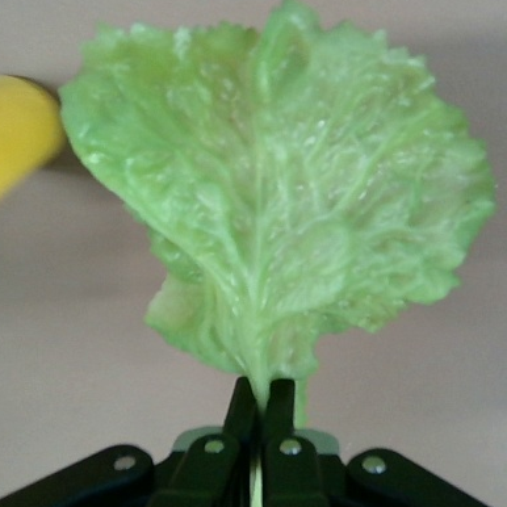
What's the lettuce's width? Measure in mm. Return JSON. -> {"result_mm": 82}
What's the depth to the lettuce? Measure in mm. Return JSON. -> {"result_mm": 127}
